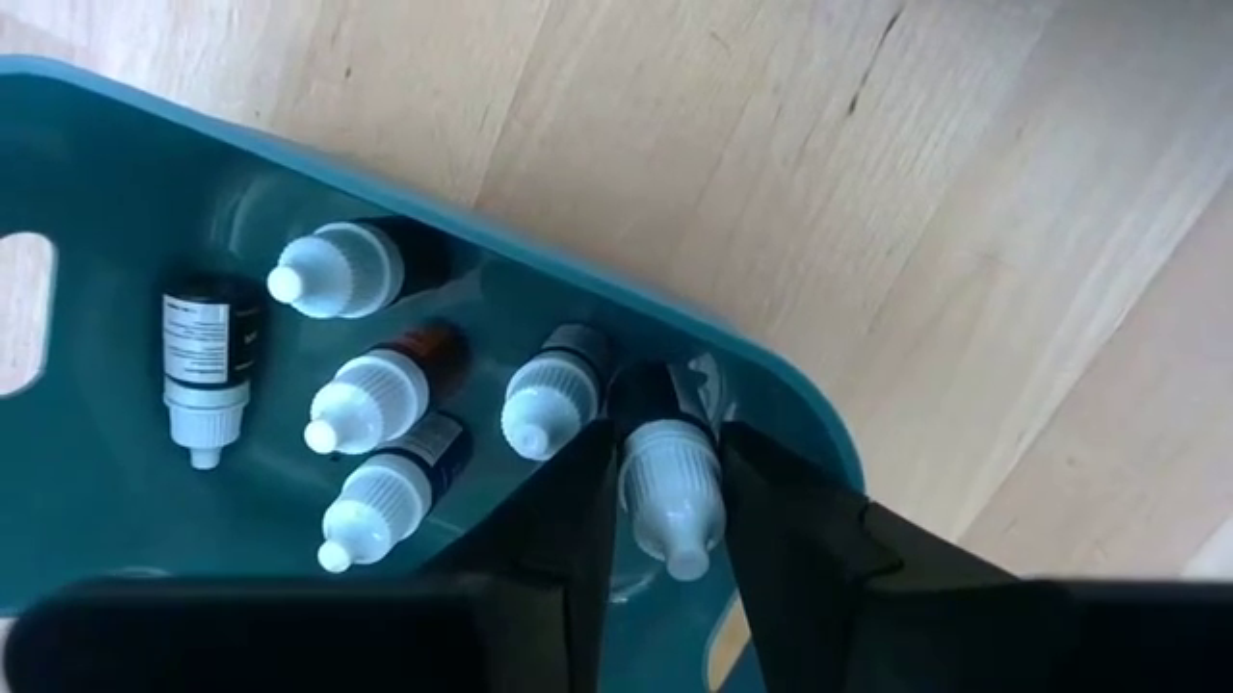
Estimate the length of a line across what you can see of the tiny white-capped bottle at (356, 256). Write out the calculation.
Real size ~ 1.7 cm
Opposite edges: (353, 222), (362, 316)
Size in pixels = sqrt((362 - 353)**2 + (316 - 222)**2) = 94 px
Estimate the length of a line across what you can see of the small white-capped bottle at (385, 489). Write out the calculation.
Real size ~ 1.6 cm
Opposite edges: (362, 466), (419, 523)
Size in pixels = sqrt((419 - 362)**2 + (523 - 466)**2) = 81 px
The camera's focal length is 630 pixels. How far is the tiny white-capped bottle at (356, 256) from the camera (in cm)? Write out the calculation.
Distance = focal length * real size / size in pixels = 630 * 1.7 / 94 = 11.4 cm
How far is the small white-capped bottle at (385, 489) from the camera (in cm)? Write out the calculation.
Distance = focal length * real size / size in pixels = 630 * 1.6 / 81 = 12.4 cm
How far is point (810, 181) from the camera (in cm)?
13.4
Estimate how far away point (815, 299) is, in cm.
14.0
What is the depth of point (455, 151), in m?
0.141
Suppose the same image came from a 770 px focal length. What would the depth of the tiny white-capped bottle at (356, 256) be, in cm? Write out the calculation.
Distance = focal length * real size / size in pixels = 770 * 1.7 / 94 = 13.9 cm
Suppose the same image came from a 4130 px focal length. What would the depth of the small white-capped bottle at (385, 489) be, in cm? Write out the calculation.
Distance = focal length * real size / size in pixels = 4130 * 1.6 / 81 = 81.6 cm
